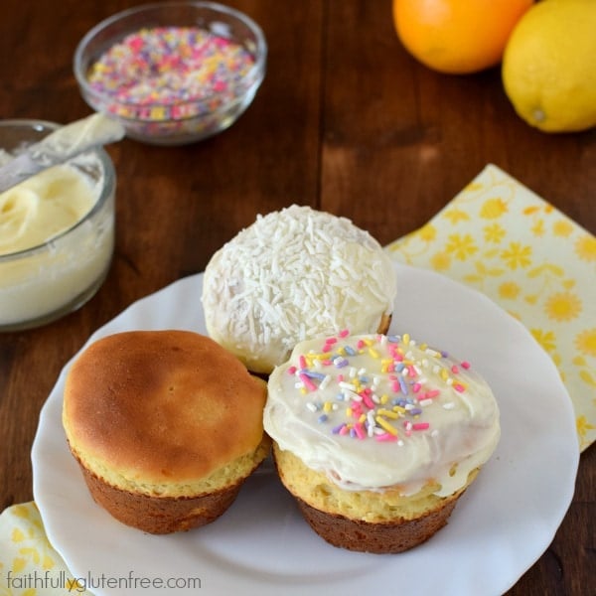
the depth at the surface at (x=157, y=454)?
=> The depth is 45.2 centimetres.
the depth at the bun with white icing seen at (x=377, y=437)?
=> The depth is 44.3 centimetres.
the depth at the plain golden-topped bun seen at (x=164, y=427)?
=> The depth is 45.7 centimetres.
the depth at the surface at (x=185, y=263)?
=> The depth is 61.6 centimetres.
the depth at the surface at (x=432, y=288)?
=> The depth is 55.5 centimetres.
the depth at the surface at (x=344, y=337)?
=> The depth is 48.4 centimetres.
